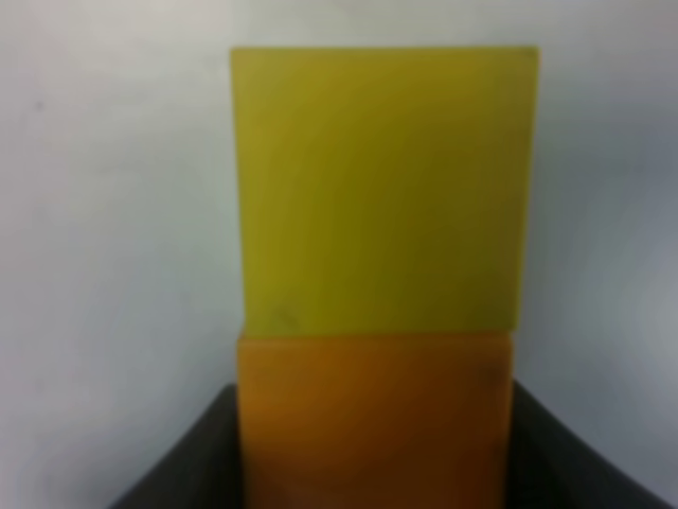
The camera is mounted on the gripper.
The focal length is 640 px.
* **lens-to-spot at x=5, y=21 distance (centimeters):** 11.3
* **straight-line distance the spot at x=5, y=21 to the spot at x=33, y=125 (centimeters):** 1.8
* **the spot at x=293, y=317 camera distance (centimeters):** 9.7
